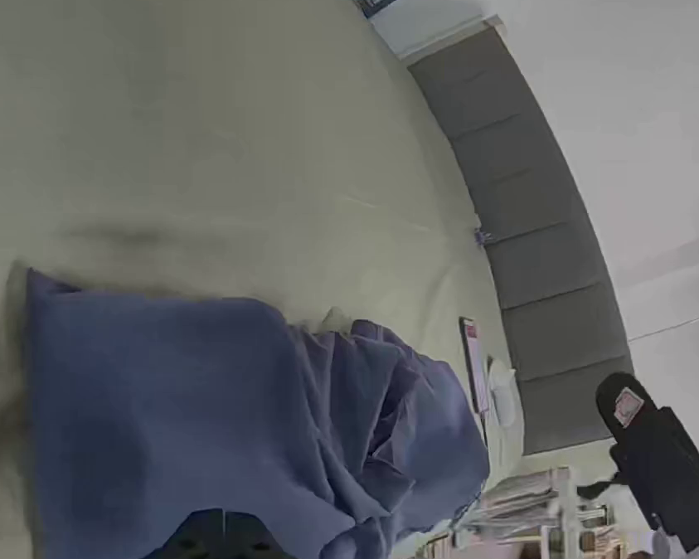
[INFO] the spot at (470,121) or the spot at (379,102) in front: the spot at (379,102)
[INFO] the spot at (408,328) or the spot at (583,13) in front: the spot at (408,328)
[INFO] the spot at (44,197) or the spot at (445,196) in front: the spot at (44,197)
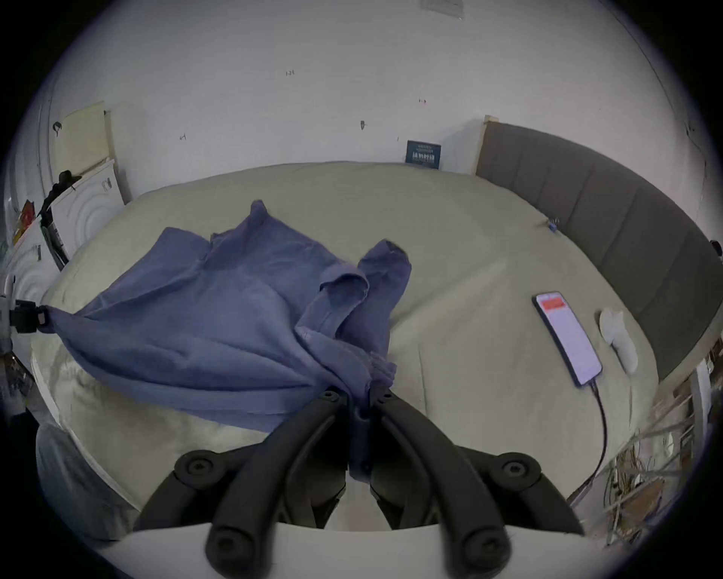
[INFO] the spot at (500,428) or the spot at (418,288) in front: the spot at (500,428)
[INFO] the spot at (506,178) or the spot at (327,233) in front: the spot at (327,233)
[INFO] the spot at (235,291) or the spot at (408,193) in front: the spot at (235,291)
